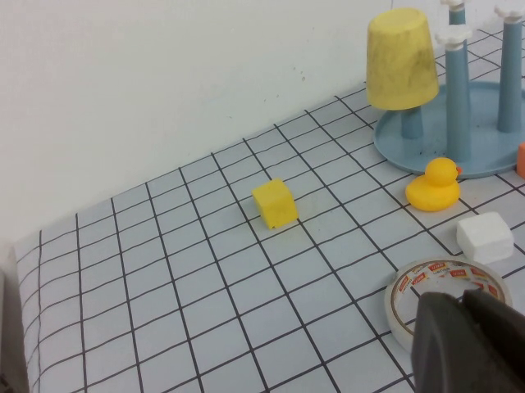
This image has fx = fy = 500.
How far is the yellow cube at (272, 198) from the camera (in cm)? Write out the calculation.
True size: about 4.8 cm
Edge pixels: (265, 184), (286, 224)
Size in the image = sqrt((286 - 265)^2 + (224 - 184)^2) = 45 px
Distance = focal length * true size / size in the image = 500 * 4.8 / 45 = 53.3 cm
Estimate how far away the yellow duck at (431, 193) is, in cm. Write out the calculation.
True size: about 5.2 cm
Edge pixels: (417, 208), (457, 167)
Size in the image = sqrt((457 - 417)^2 + (208 - 167)^2) = 57 px
Distance = focal length * true size / size in the image = 500 * 5.2 / 57 = 45.6 cm
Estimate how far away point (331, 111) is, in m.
0.693
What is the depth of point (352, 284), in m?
0.446
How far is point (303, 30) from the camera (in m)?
0.662
